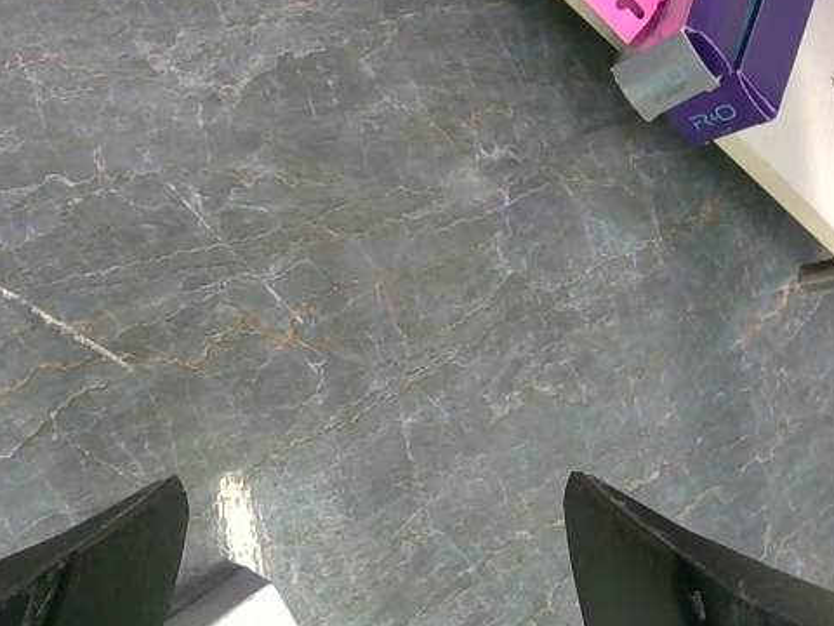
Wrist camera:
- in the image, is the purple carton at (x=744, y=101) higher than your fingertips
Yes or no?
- Yes
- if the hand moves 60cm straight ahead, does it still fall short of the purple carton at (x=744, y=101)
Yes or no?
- No
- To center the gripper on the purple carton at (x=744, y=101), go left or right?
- Right
